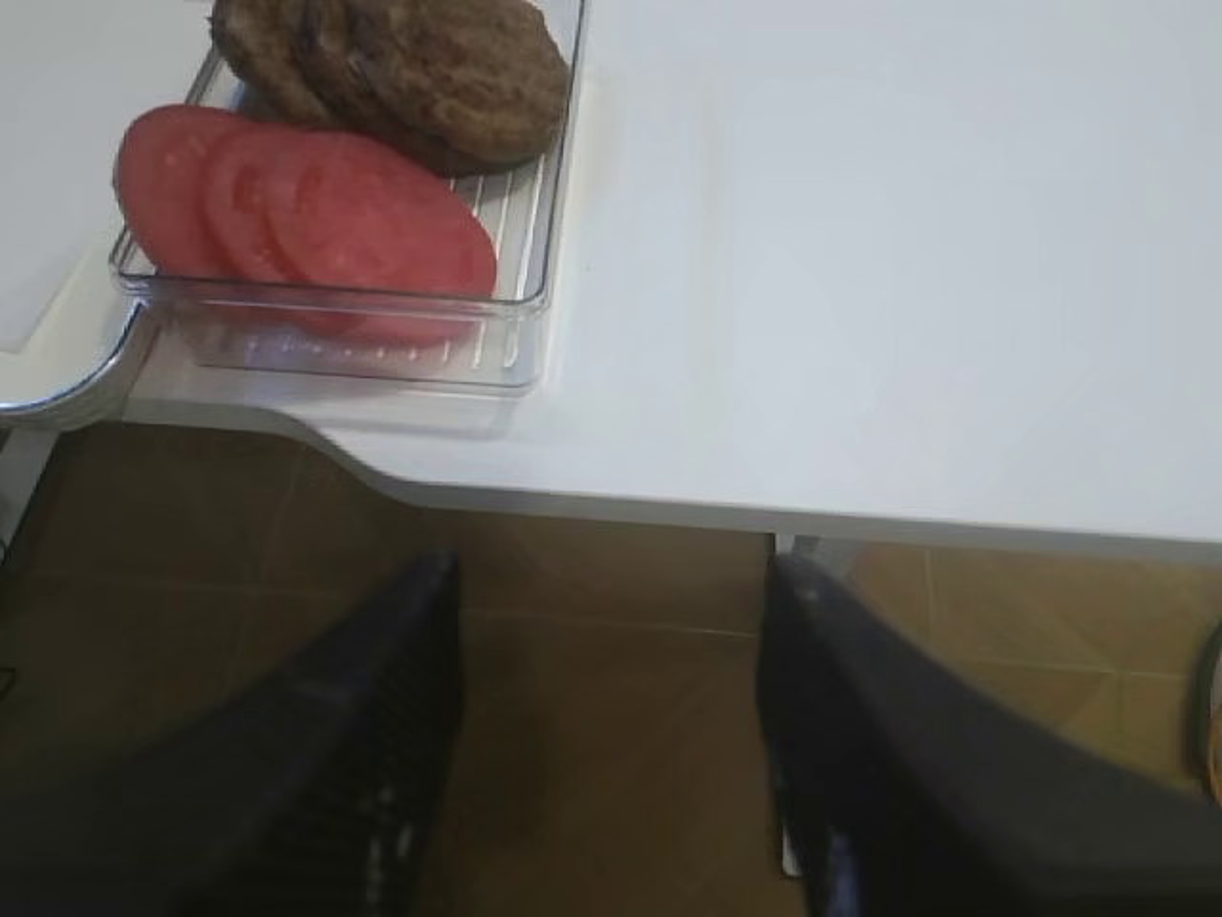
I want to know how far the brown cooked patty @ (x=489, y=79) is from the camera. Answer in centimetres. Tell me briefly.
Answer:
Depth: 35.9 cm.
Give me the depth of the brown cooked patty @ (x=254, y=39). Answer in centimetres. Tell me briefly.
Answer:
Roughly 33.5 cm from the viewpoint.
